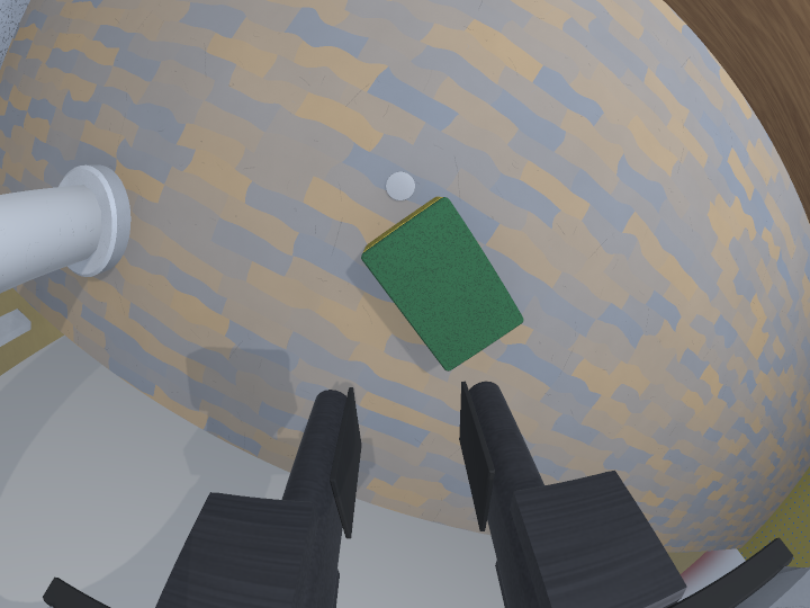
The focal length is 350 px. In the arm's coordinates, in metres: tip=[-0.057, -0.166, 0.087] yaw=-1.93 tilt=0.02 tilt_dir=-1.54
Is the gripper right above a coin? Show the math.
Coin: at (401, 186)
Where the gripper would land: (398, 296)
Offset right in the image ≈ 0.006 m
Offset up in the image ≈ 0.062 m
Image right, in the arm's axes = (cos(yaw), sin(yaw)) = (cos(-1.93), sin(-1.93)) = (-0.352, -0.936)
Image up, in the arm's axes = (-sin(yaw), cos(yaw)) = (0.936, -0.352)
Move = offset right × image right + offset up × image up = 0.006 × (-0.352, -0.936) + 0.062 × (0.936, -0.352) = (0.056, -0.027) m
New position = tip + move = (-0.057, -0.166) + (0.056, -0.027) = (-0.001, -0.193) m
Length of the move = √(0.056² + (-0.027)²) = 0.062 m
Lined up (within 0.02 m)? 0.062 ≥ 0.02, so no
